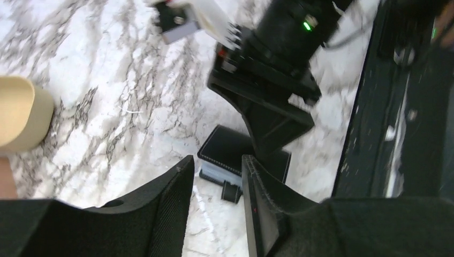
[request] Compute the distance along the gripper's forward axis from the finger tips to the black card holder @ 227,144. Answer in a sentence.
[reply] Along the tool axis, the black card holder @ 227,144 sits beyond the tool tip by 81 millimetres.
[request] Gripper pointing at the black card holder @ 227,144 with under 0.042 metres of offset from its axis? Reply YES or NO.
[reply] NO.
